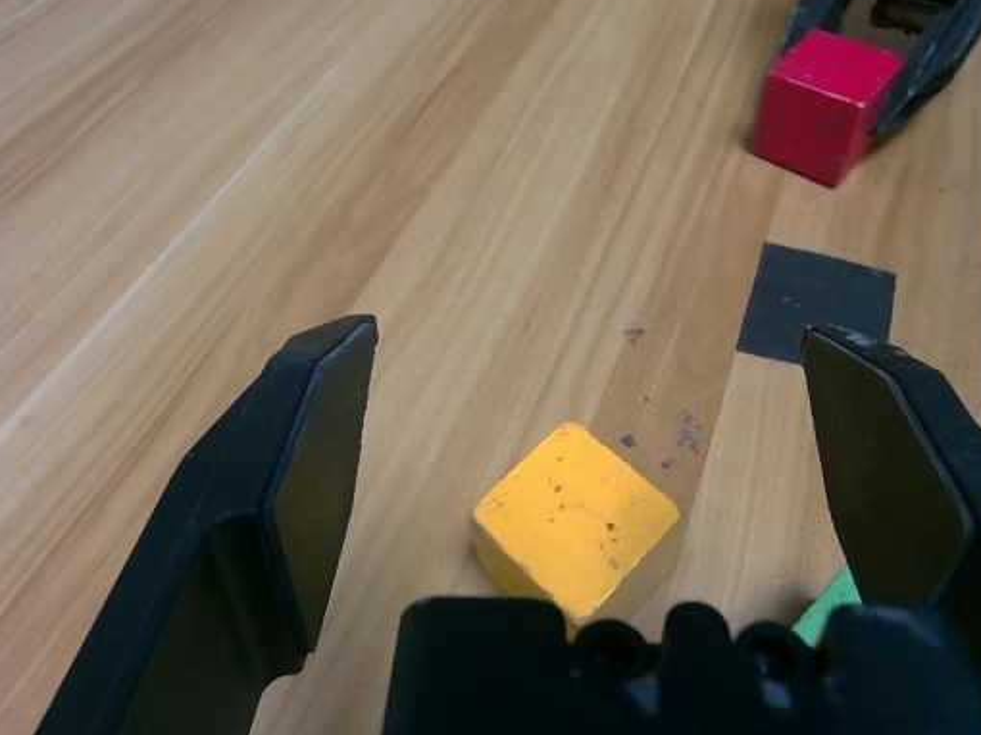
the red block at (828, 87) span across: 0.043 m.
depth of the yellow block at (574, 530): 0.183 m.
